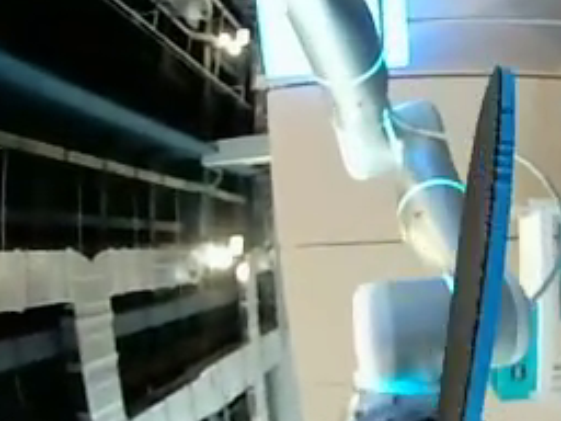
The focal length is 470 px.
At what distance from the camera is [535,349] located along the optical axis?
1495mm

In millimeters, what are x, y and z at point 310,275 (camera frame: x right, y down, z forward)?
(151, 333, 2391)

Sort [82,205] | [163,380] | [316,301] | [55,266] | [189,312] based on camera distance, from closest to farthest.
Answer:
[316,301] < [55,266] < [82,205] < [163,380] < [189,312]

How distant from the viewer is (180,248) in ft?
24.826

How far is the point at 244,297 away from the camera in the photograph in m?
8.354

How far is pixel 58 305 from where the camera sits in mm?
5294

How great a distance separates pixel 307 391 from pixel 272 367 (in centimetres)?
597.8

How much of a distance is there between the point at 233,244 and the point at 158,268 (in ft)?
6.034

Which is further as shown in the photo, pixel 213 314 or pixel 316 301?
pixel 213 314

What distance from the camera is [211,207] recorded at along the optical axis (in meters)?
8.211

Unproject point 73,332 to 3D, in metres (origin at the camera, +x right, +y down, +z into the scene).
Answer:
(-2.782, 1.422, 5.467)

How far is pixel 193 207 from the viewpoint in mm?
7983

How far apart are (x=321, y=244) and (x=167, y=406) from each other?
5646mm

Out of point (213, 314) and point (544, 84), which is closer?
point (544, 84)

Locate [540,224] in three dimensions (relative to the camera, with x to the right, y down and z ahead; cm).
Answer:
(96.1, 4.1, 153.7)

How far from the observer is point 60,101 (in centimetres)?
522.9

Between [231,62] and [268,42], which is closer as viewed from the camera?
[268,42]

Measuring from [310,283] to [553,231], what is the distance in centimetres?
126.7

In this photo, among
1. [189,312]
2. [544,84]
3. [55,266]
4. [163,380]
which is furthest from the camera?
[189,312]

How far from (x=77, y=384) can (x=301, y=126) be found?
4.935 metres

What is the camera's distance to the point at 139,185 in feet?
22.297

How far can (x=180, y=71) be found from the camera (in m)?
7.083

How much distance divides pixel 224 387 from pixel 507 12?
7594mm
